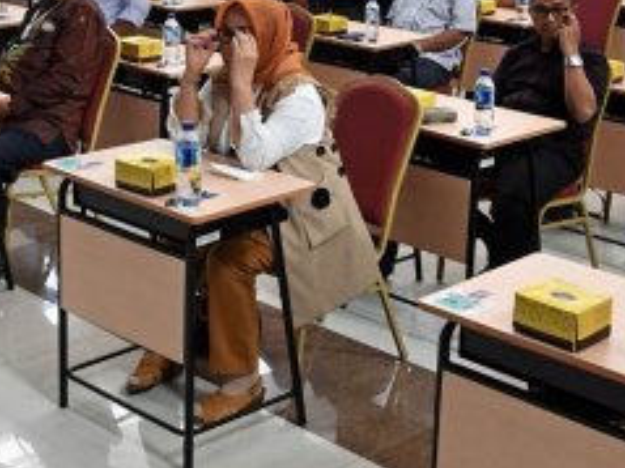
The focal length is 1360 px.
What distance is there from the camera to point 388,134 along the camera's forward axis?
481cm

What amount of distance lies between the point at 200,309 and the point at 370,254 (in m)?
0.59

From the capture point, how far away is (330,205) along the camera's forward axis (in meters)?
4.42

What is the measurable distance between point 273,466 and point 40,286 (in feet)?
6.18

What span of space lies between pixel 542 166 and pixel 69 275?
198 centimetres

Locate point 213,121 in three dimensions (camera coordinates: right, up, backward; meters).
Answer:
(-0.34, 0.38, -4.61)

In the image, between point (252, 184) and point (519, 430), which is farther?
point (252, 184)

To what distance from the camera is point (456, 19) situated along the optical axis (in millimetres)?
7645

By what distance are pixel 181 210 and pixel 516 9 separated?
17.3ft

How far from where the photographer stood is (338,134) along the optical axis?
4.98 m

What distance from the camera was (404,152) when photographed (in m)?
4.77

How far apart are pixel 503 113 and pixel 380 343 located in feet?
3.46

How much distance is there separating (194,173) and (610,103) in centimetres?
270

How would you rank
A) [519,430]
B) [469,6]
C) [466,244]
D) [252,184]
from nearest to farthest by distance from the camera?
[519,430], [252,184], [466,244], [469,6]

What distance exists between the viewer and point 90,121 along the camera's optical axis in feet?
18.7

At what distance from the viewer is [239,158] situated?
4.49 meters

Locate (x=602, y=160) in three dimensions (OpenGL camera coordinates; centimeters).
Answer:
(133, 33, -615)

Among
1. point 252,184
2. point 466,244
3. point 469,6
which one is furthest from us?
point 469,6

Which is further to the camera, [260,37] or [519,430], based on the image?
[260,37]

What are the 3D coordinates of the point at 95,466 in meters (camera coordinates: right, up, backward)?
(-0.67, -0.71, -4.23)

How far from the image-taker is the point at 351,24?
24.9ft

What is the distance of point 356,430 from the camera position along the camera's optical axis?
451cm
